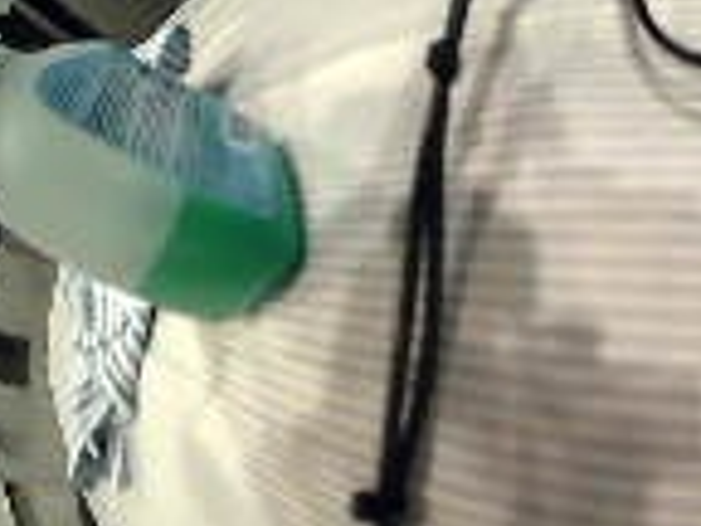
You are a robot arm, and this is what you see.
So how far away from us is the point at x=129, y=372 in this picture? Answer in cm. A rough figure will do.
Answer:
23 cm
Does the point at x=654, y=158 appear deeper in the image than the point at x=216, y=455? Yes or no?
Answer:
No
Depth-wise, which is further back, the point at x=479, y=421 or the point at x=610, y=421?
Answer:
The point at x=479, y=421
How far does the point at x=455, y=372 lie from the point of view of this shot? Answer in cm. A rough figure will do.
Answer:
10 cm
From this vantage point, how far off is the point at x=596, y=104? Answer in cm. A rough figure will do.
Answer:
9 cm
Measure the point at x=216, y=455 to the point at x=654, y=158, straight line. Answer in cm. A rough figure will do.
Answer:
21 cm
